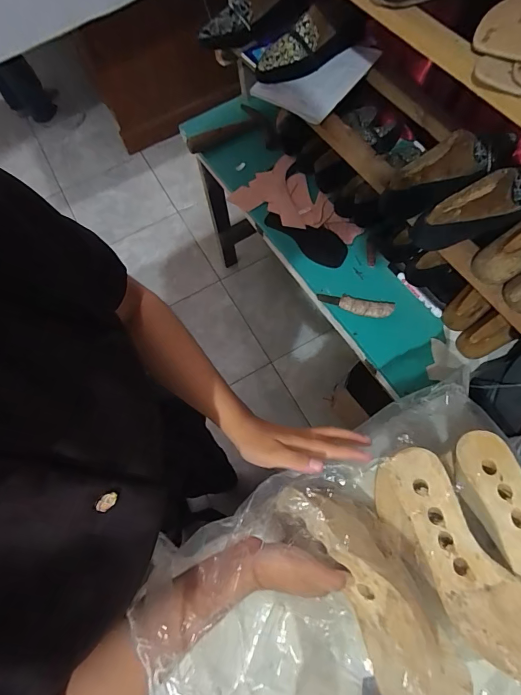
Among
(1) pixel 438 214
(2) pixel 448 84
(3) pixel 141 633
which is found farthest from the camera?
(2) pixel 448 84

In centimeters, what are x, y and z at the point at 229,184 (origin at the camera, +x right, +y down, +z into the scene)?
(-7.5, -39.2, 92.8)

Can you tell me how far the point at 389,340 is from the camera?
2.478ft

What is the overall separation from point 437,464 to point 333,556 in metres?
0.149

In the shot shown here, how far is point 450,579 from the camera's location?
41.1cm

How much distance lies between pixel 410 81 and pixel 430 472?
735 mm

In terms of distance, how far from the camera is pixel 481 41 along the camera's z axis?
0.373 meters

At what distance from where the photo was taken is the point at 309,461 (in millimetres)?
407

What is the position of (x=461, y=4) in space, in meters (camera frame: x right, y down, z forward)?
(0.238, -0.407, 0.456)

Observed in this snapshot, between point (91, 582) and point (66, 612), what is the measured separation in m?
0.019

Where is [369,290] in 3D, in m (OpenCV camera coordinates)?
(0.222, -0.118, 0.796)

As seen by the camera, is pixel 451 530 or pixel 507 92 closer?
pixel 507 92

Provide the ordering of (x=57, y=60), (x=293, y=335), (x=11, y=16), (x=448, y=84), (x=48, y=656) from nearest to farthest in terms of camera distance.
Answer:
(x=48, y=656) → (x=448, y=84) → (x=11, y=16) → (x=293, y=335) → (x=57, y=60)

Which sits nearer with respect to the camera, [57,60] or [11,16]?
[11,16]

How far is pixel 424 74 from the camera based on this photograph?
0.722 m

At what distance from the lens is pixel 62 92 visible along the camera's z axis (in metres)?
1.768

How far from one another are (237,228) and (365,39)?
682mm

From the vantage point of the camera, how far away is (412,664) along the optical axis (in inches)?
13.99

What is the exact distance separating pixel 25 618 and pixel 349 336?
67.7cm

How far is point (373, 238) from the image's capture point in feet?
2.759

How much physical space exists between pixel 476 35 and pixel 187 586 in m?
0.600

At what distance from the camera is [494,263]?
52.2 cm

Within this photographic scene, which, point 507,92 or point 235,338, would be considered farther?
point 235,338
